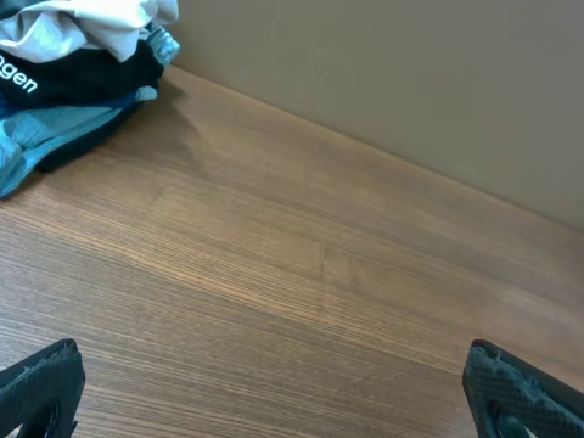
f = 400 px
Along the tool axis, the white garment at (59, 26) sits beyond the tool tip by 249mm.
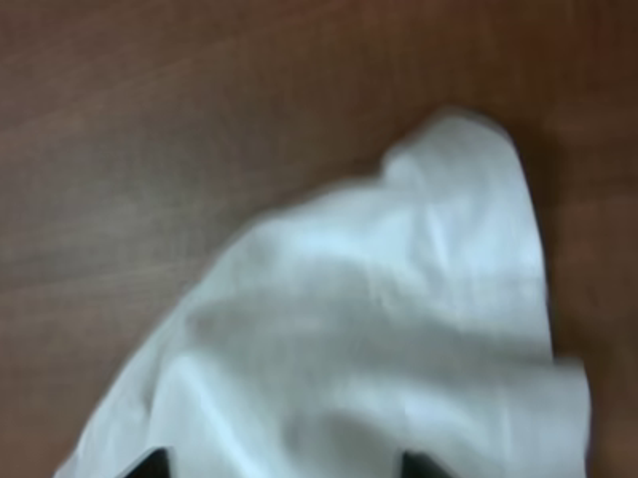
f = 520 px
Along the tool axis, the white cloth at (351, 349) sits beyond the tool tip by 62mm.
